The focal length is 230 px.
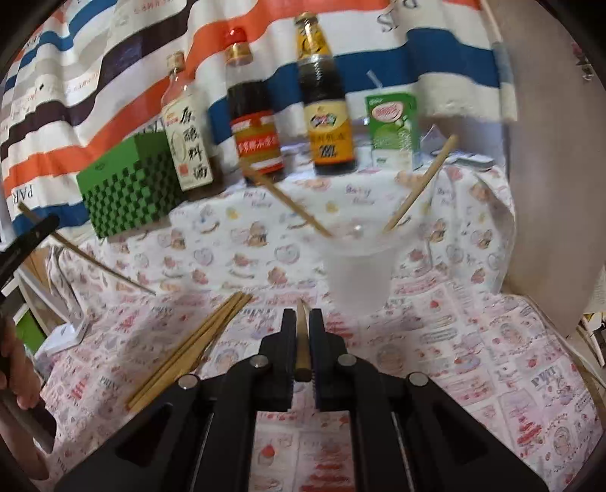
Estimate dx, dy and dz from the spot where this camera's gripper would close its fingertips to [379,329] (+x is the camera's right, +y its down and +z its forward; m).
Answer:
(0.086, 0.046, 0.111)

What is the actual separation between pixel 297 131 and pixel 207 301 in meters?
0.294

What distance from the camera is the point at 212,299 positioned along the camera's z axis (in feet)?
1.135

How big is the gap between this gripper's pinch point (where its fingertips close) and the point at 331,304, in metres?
0.171

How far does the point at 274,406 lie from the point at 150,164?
1.108ft

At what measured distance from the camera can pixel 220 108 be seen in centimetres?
28.1

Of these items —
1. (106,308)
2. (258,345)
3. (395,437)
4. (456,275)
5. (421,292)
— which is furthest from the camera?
(106,308)

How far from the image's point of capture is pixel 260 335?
264 millimetres

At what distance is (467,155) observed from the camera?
258 mm

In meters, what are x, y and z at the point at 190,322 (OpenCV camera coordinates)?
(-0.163, 0.098, 0.303)

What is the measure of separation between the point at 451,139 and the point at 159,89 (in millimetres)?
469

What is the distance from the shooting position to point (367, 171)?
0.285 meters

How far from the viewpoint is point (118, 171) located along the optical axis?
0.244 meters

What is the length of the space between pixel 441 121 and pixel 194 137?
416mm

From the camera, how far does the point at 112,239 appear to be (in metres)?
0.327

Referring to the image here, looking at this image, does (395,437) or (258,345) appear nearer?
(395,437)

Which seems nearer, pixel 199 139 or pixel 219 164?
pixel 199 139

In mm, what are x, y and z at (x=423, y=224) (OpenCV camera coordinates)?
(172, -44, 294)

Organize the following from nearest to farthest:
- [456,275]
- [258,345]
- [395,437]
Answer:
[395,437] < [258,345] < [456,275]

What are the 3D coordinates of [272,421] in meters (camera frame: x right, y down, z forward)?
(-0.025, 0.144, 0.163)

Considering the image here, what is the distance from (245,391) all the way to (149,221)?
32.1cm

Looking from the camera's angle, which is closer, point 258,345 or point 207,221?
point 258,345

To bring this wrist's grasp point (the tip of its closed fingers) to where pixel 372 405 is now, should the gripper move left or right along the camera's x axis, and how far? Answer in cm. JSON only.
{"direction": "right", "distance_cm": 1.9}

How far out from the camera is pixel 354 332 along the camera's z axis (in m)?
0.244

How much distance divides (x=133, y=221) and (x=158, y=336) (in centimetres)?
17.9

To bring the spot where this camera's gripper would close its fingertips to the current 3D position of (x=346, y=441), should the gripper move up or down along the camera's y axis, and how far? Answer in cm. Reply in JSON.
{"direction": "down", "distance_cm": 11.0}

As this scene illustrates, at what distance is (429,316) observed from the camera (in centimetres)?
23.5
